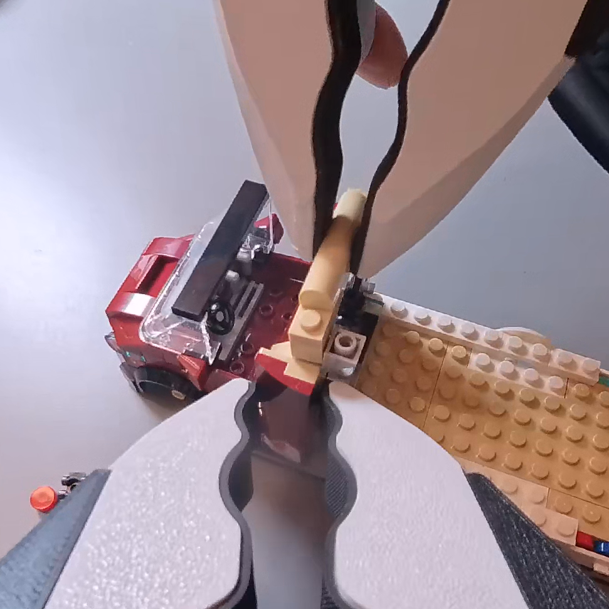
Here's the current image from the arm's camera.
camera to point (291, 285) distance pls
Write numbers in words.
Answer:
Seventeen centimetres
Need the closer of point (409, 374) and point (66, 184) to the camera.
Answer:
Point (409, 374)
Seen from the camera, which is farther off, point (524, 42) or point (155, 100)?
Answer:
Point (155, 100)
Which sits further from the lens, point (67, 199) or point (179, 52)?
Answer:
Point (179, 52)
